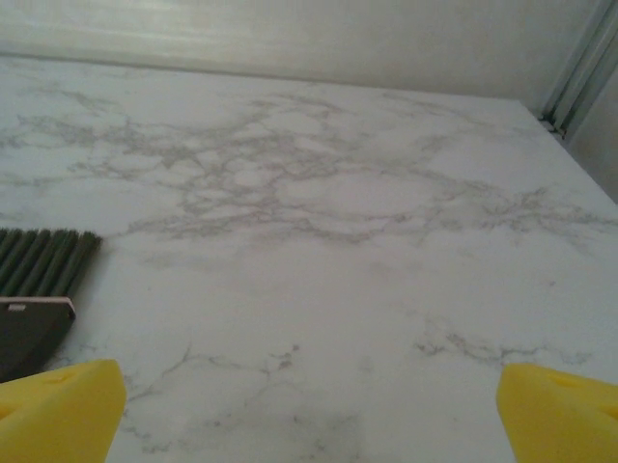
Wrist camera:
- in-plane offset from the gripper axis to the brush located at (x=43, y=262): 14.4 centimeters to the left and 2.6 centimeters down.
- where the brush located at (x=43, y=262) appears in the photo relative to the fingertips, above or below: Above.
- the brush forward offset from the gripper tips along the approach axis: 10.6 centimeters.
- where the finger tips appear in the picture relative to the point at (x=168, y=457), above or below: Above.
